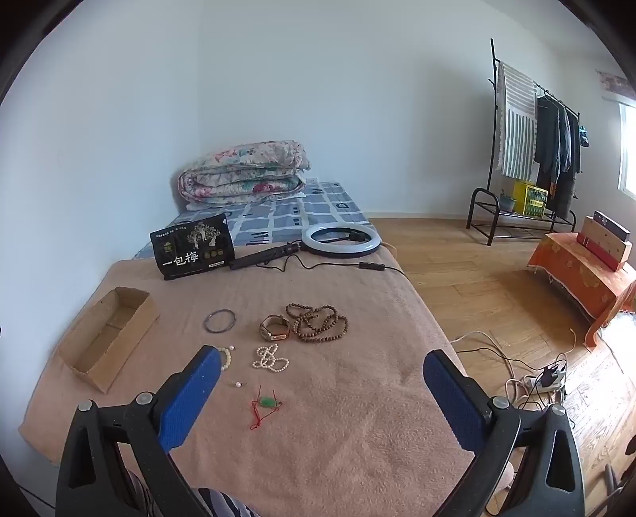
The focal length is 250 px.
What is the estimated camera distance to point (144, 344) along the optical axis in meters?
0.416

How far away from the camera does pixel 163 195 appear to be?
3.479ft

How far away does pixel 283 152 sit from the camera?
3.787 feet

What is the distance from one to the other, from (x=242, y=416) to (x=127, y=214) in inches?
37.98

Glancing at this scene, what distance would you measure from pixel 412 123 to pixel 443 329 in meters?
1.550

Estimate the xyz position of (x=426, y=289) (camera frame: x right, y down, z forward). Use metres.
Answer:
(0.518, 0.062, 1.112)

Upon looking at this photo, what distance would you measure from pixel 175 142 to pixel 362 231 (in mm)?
1247

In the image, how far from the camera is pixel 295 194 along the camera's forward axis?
1333 mm

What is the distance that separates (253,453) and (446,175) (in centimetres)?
219.5

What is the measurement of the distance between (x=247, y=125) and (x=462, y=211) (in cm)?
195.6

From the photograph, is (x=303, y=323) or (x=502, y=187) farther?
(x=502, y=187)

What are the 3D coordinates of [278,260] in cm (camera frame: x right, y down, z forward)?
(-12.1, -4.6, 70.2)

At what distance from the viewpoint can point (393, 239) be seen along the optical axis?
1.599m

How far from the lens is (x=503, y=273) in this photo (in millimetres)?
1199

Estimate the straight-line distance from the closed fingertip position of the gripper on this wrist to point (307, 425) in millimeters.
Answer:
248

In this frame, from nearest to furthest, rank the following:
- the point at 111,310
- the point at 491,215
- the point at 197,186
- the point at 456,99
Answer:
the point at 111,310 < the point at 197,186 < the point at 456,99 < the point at 491,215

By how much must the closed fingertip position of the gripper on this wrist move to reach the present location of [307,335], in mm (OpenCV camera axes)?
(-23, 74, 319)

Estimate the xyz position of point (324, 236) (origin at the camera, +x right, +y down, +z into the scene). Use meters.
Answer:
(0.018, -0.138, 0.848)

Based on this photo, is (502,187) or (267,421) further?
(502,187)

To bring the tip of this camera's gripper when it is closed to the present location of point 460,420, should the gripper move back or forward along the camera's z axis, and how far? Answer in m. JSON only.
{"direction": "back", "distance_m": 0.062}

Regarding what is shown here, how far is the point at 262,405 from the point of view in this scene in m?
0.329

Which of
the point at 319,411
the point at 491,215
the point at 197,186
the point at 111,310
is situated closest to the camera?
the point at 319,411

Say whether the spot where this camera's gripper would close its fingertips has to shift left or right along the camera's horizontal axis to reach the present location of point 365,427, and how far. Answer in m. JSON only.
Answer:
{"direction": "right", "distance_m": 0.064}

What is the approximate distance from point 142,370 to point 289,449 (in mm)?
325

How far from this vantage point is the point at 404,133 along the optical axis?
1570 millimetres

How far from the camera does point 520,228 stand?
5.932 ft

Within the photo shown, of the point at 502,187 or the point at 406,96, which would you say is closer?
the point at 406,96
